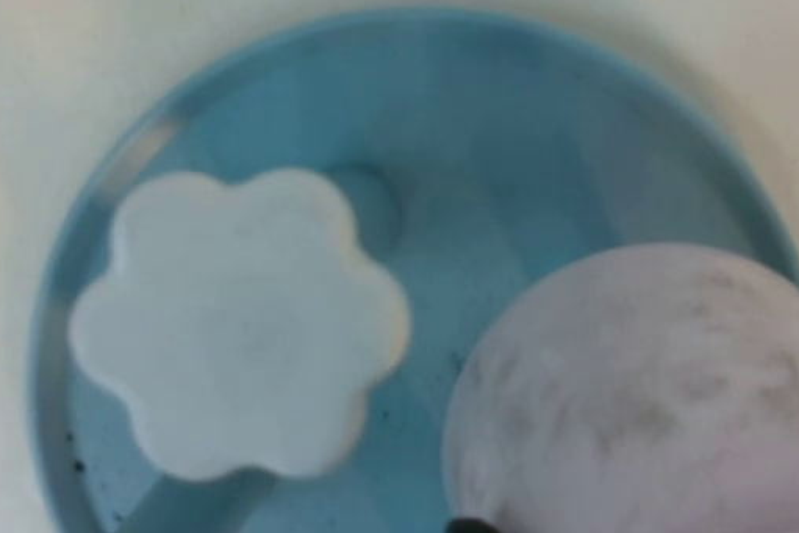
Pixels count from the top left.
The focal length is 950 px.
[request] Would the white flower cap go between two walls 7 cm apart? True or false?
[reply] true
[request] what is distance of the white flower cap to the camera
[cm]
[reply] 9.2 cm
